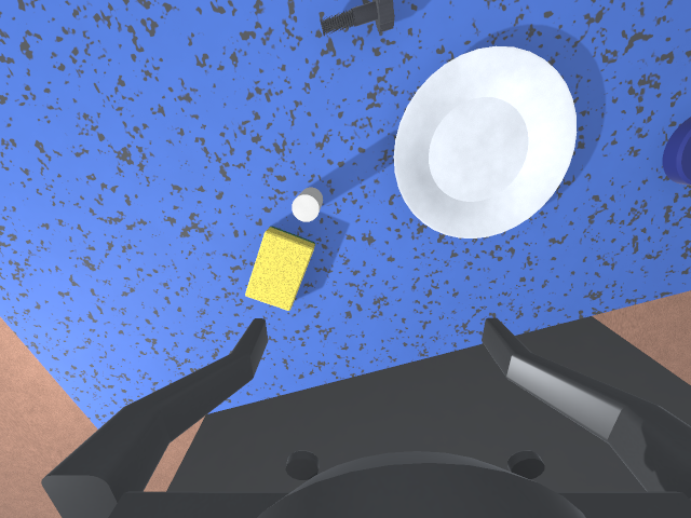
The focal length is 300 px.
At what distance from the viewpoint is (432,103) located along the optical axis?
344 millimetres

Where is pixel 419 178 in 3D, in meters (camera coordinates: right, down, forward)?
(0.094, -0.102, 0.378)

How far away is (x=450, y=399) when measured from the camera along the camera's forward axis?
64.3 centimetres

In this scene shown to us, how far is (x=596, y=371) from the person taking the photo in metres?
0.60

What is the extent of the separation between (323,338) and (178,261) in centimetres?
24.5

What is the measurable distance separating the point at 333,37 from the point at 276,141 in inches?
5.14

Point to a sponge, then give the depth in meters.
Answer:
(280,268), 0.403 meters

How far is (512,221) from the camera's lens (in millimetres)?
389

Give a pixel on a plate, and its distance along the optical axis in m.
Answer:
(485, 141), 0.367 m

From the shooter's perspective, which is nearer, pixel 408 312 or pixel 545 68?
pixel 545 68

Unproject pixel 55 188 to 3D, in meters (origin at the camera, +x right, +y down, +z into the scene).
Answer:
(-0.383, -0.093, 0.393)

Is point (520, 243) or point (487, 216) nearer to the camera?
point (487, 216)

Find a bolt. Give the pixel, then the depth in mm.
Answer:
(361,16), 304 mm

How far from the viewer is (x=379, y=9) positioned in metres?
0.29

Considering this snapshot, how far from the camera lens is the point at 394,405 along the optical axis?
67.6 centimetres

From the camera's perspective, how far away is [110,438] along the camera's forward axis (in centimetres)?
6.2

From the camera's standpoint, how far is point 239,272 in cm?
43.6

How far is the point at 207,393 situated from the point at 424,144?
1.188ft

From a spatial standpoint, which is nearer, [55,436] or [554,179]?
[554,179]

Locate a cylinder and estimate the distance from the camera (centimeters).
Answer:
[307,204], 33.9 centimeters

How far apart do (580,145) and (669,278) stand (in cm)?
26.1
